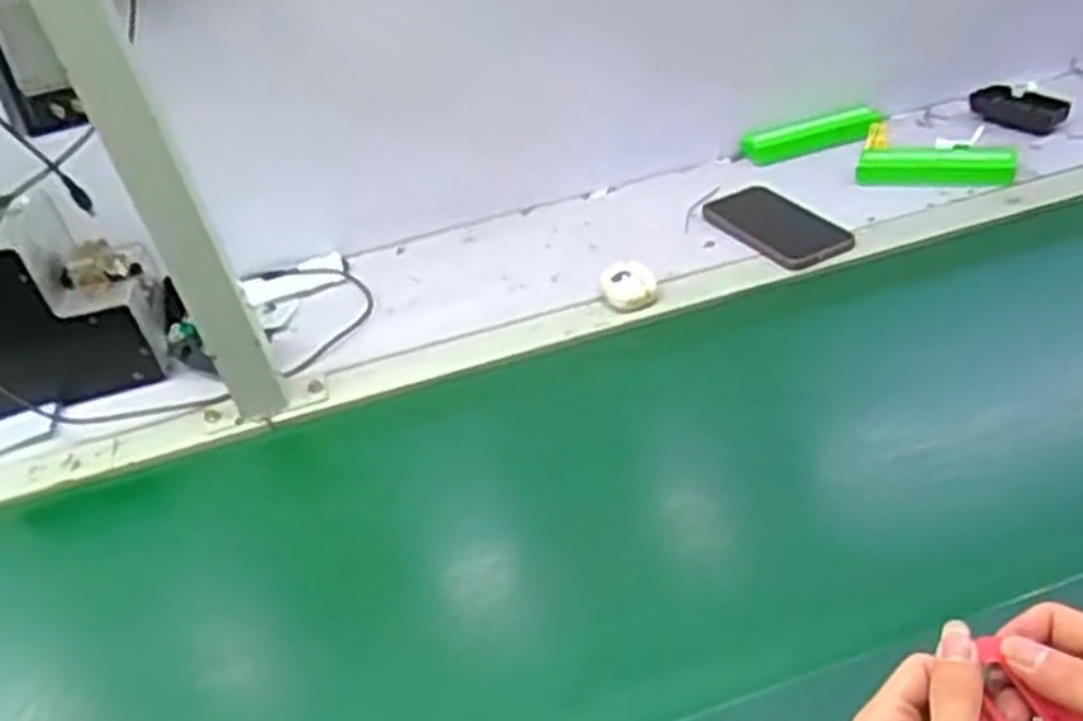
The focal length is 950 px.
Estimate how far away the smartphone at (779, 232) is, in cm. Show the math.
Edge pixels: (702, 206), (855, 243)
Physical span parallel to the image plane ≈ 15.3 cm
Span in the image = √((855 − 702)² + (243 − 206)²) = 157 px
Depth = focal length × physical span ÷ span in the image = 950 × 15.3 ÷ 157 = 92.6 cm
